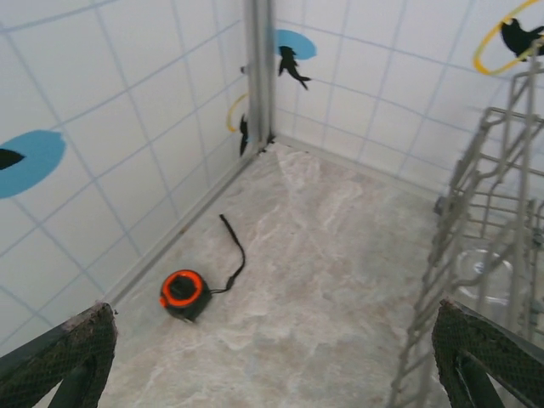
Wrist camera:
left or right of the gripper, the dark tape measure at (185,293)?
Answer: left
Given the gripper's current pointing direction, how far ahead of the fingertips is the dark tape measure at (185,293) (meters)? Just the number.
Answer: 0.224
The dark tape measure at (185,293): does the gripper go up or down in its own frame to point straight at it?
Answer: down
